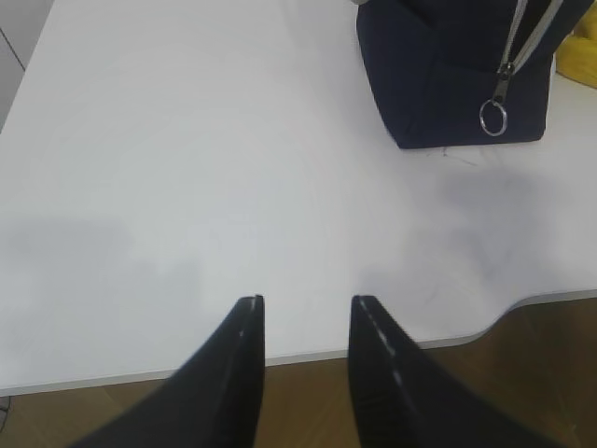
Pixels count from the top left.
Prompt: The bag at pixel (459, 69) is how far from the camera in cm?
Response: 36.6 cm.

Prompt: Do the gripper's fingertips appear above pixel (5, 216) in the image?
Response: No.

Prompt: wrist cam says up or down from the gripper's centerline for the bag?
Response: Up.

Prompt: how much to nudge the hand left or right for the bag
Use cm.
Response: 12.3 cm to the right.

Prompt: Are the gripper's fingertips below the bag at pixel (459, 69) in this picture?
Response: Yes.

